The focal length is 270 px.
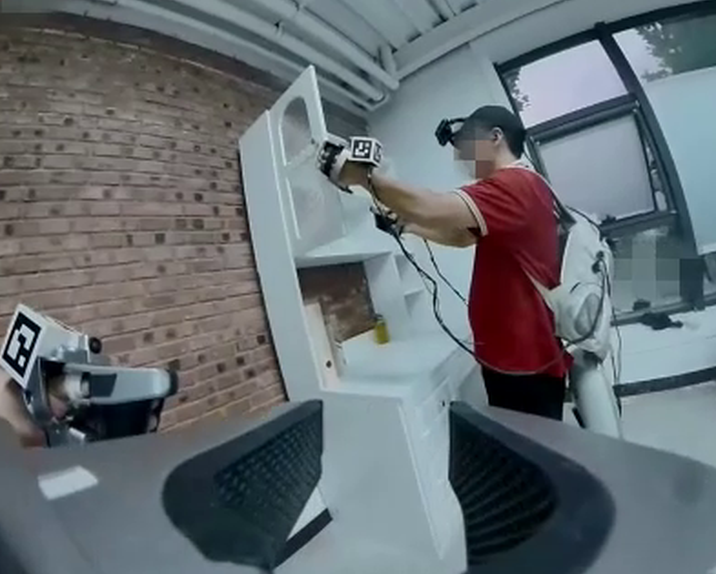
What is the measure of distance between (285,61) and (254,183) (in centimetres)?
92.1

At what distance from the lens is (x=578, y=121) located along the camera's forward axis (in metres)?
1.397

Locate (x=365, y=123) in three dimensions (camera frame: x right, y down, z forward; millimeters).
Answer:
(41, -1406, 2141)

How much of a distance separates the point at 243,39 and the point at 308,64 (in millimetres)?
459

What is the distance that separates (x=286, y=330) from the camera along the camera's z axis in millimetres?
1093

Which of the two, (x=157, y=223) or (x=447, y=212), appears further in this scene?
(x=157, y=223)

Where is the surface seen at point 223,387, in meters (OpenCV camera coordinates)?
(-0.540, 0.400, 1.031)

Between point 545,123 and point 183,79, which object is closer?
point 183,79

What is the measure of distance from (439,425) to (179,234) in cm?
122.8

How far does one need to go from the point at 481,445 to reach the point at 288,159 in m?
1.104

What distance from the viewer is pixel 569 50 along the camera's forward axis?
1322 millimetres

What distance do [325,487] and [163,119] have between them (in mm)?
1780

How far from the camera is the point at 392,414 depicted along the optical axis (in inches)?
31.64

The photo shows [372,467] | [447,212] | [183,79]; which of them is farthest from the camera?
[183,79]

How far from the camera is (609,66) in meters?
1.171

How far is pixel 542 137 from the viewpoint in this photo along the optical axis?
1.584 metres

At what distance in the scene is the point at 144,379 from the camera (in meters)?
0.210

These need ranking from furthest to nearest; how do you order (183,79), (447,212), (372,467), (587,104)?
(587,104) > (183,79) > (372,467) > (447,212)

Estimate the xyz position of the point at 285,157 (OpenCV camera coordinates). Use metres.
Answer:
(-0.289, -0.495, 0.993)

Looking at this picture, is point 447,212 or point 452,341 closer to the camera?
point 447,212

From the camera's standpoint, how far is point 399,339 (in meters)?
1.530

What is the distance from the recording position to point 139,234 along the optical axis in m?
0.882

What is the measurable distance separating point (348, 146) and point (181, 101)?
98.8 cm
